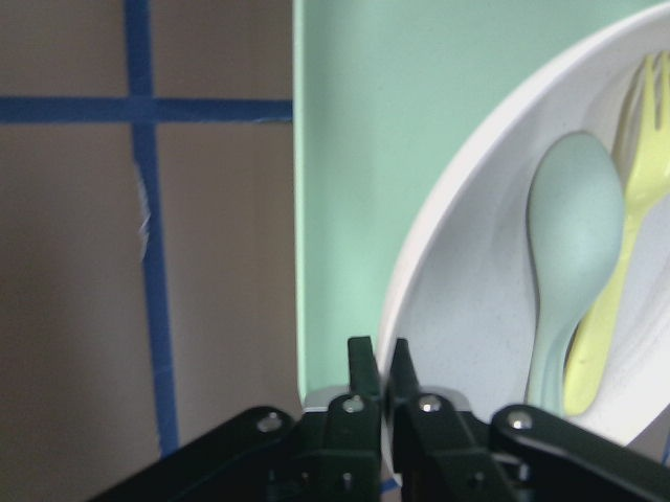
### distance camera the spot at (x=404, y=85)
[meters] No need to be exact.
0.24

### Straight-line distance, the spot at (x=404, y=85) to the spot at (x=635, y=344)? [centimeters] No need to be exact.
16

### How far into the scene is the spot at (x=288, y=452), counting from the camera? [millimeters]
104

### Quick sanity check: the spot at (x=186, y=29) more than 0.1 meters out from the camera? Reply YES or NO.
YES

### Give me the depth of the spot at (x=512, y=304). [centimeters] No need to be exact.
17

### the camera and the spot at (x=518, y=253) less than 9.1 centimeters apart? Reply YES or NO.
NO

